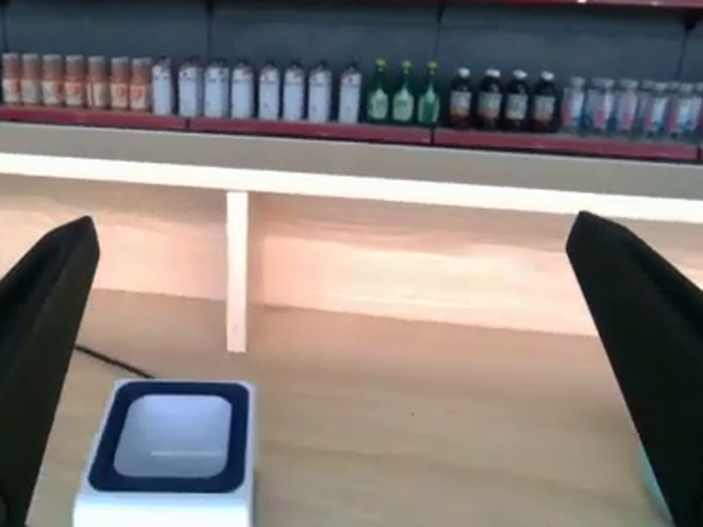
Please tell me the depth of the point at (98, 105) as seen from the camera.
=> I'd say 2.04 m.
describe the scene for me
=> Two black gripper fingers reach in from the sides over a light wood surface, with a white device with a dark-rimmed top at the lower left. Behind a wooden ledge, a shelf with a dark red edge holds a row of bottles and cans grouped by type against a dark grey wall.
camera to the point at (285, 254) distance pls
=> Roughly 0.64 m from the viewpoint.
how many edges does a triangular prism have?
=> 9 edges
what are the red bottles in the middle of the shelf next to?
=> They're green, between white-silver containers and dark bottles.
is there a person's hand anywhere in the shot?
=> No, there's no hand in view.
